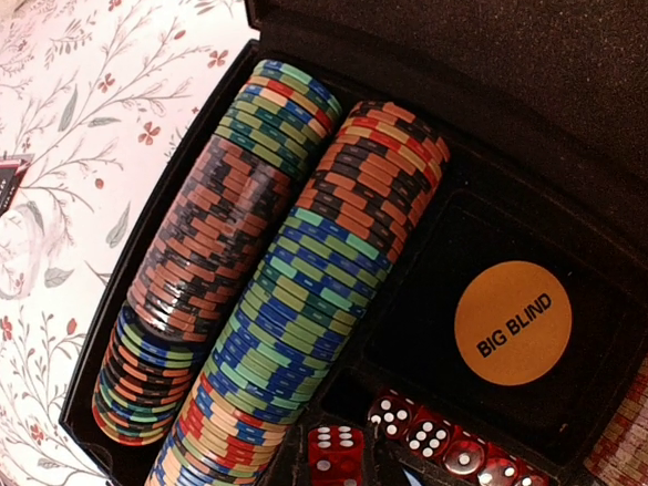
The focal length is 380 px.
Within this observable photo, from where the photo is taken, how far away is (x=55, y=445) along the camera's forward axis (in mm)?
180

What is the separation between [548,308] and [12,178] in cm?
33.5

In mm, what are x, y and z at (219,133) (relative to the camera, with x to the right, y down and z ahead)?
(-37, -38, 126)

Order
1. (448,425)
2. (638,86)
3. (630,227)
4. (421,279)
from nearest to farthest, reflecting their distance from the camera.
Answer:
(638,86) → (630,227) → (448,425) → (421,279)

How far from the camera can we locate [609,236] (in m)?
0.097

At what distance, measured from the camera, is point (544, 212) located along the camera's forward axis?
109 mm

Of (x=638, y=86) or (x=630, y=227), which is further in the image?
(x=630, y=227)

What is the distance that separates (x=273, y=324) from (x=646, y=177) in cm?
13.4

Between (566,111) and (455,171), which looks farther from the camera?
(455,171)

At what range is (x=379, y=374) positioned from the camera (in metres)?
0.127

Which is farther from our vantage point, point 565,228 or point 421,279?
point 421,279

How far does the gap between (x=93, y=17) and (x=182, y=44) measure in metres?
0.112

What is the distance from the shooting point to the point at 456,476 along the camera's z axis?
115mm

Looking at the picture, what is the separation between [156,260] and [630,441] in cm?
18.0

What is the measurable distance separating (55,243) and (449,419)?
0.231 m

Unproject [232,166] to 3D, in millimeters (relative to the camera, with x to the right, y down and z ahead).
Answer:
(-30, -25, 121)

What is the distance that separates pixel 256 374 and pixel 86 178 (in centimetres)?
16.4

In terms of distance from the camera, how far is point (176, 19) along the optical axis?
0.632 ft

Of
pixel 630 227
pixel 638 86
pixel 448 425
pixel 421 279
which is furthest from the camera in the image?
pixel 421 279

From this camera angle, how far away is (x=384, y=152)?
0.110m

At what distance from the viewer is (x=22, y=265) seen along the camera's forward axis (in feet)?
0.623

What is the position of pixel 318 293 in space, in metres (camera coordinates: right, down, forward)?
(-0.002, 0.015, 0.110)

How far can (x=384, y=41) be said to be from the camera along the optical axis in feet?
0.393
